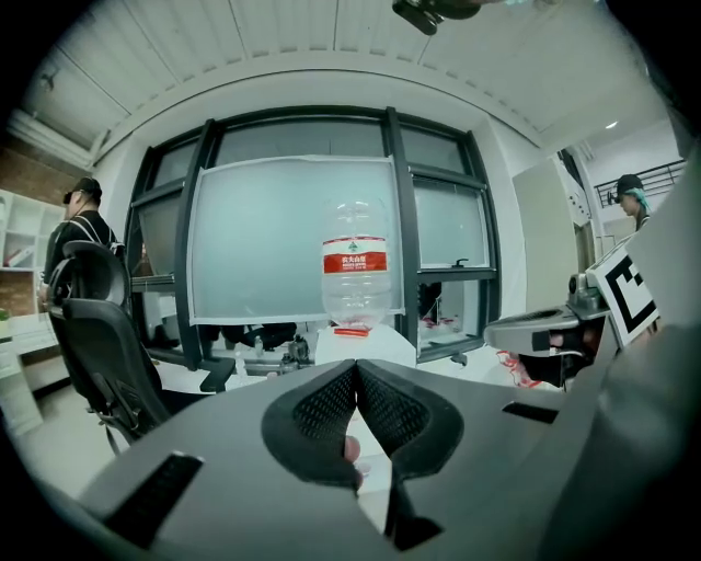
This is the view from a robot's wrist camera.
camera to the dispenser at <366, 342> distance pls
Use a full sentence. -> The range from the camera to the dispenser at <366, 342> is 461 millimetres.
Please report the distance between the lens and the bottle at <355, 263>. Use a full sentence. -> The camera's distance to the bottle at <355, 263> comes out to 453 millimetres.
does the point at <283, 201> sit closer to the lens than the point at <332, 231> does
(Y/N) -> N
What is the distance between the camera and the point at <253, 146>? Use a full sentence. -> The scene depth at the point at <253, 146> is 1049 millimetres.
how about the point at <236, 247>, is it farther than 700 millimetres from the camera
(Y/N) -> Y
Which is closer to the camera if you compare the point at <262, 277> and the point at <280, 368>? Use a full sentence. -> Depth-wise, of the point at <262, 277> and the point at <280, 368>, the nearer is the point at <280, 368>.
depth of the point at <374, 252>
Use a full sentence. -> By my estimate, the point at <374, 252> is 459 millimetres from the camera.
